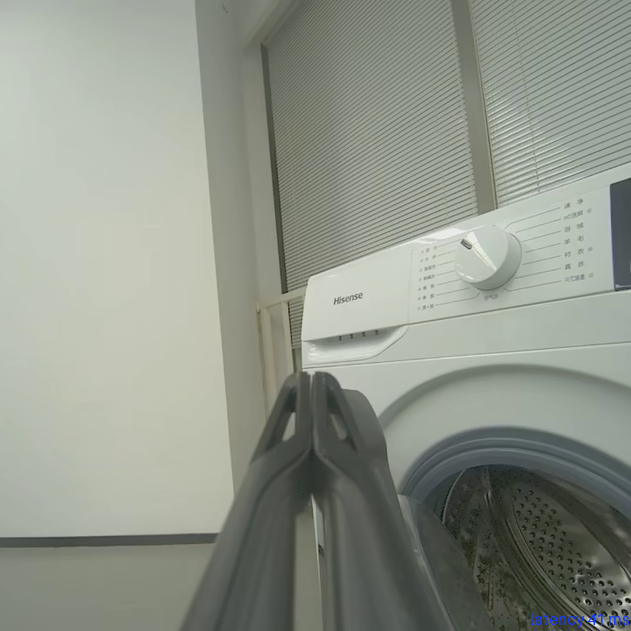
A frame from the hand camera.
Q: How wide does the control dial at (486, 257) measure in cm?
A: I'd estimate 4.6 centimeters.
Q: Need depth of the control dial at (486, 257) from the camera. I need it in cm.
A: Around 37.6 centimeters.
